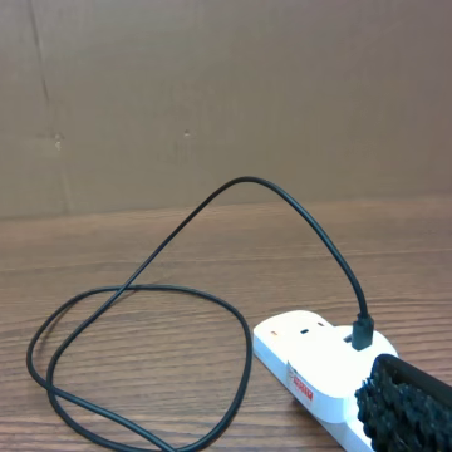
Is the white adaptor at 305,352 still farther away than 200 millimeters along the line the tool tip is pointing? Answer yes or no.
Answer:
no
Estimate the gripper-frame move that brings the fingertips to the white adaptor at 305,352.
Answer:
88 millimeters to the right; 118 millimeters down; 139 millimeters forward
